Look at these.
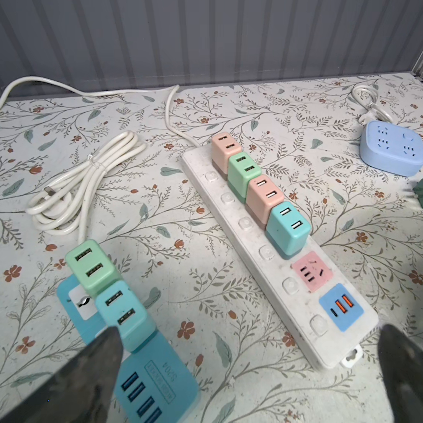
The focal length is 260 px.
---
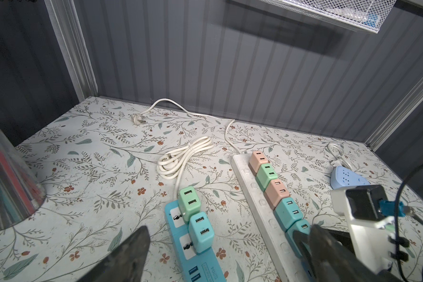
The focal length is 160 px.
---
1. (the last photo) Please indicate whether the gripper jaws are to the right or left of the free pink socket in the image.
left
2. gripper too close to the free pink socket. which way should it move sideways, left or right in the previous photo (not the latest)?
left
